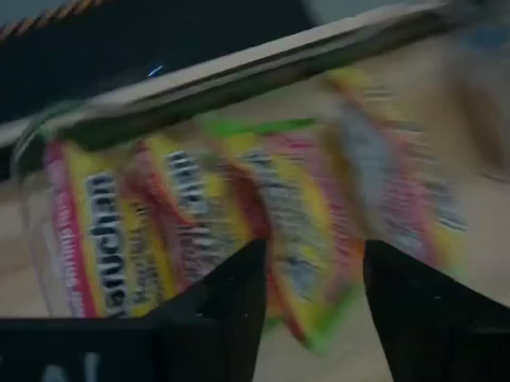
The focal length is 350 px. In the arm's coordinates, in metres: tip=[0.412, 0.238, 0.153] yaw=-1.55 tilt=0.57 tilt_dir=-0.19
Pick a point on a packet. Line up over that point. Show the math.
Packet: pixel (118, 280)
Spot straight below the gripper: (292, 261)
Gap right in the image ~ -0.076 m
Gap up in the image ~ -0.008 m
Image right, in the arm's axes = (cos(yaw), sin(yaw)) = (cos(-1.55), sin(-1.55)) = (0.021, -1.000)
Image up, in the arm's axes = (-sin(yaw), cos(yaw)) = (1.000, 0.021)
Move = gap right * image right + gap up * image up = -0.076 * (0.021, -1.000) + (-0.008) * (1.000, 0.021) = (-0.010, 0.076) m
Target = tip + move = (0.412, 0.238) + (-0.010, 0.076) = (0.402, 0.314) m
Length of the move = sqrt((-0.010)**2 + 0.076**2) = 0.077 m
Lined up already (within 0.02 m)? 0.077 >= 0.02, so no
